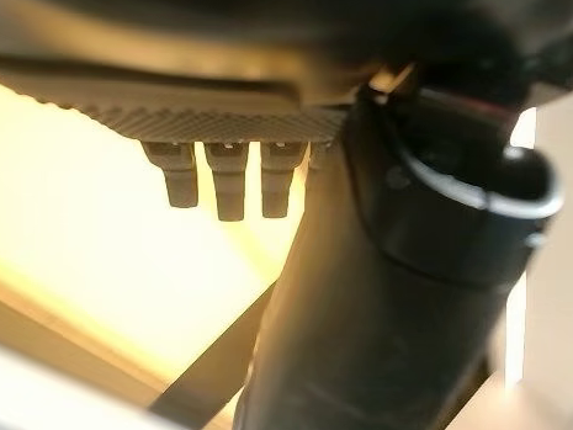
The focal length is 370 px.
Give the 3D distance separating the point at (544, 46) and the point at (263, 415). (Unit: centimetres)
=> roughly 9.3 centimetres
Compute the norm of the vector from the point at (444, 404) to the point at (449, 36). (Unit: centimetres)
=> roughly 6.2 centimetres
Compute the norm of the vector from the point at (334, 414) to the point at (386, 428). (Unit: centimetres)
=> roughly 1.1 centimetres
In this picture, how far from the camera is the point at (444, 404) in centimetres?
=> roughly 6.9 centimetres
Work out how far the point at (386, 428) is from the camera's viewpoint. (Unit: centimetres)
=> roughly 7.4 centimetres
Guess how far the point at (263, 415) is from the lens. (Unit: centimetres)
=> roughly 9.2 centimetres
